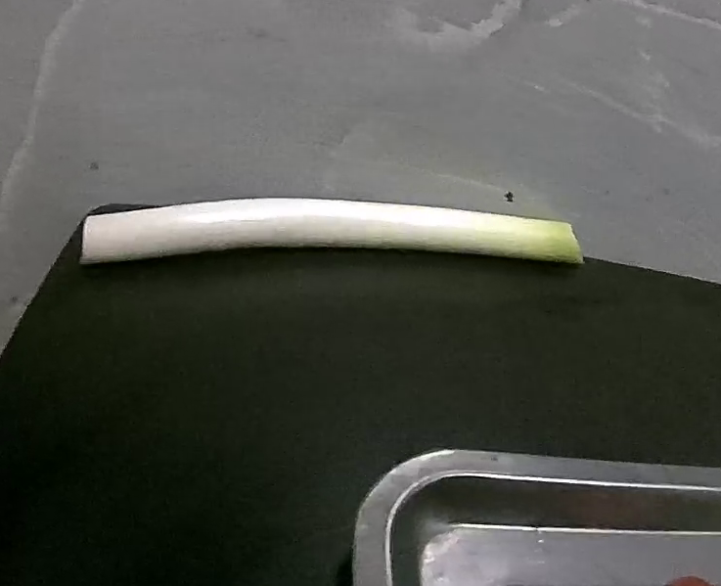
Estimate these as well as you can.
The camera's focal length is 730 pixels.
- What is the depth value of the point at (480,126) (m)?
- Roughly 0.331 metres.
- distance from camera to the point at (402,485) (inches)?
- Roughly 8.5 inches.
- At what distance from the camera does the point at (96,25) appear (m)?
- Roughly 0.300 metres.
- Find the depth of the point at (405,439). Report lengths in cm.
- Roughly 25.4 centimetres.
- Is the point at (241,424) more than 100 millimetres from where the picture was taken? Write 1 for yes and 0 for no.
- 1
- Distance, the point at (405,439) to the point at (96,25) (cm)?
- Roughly 22.4 centimetres.
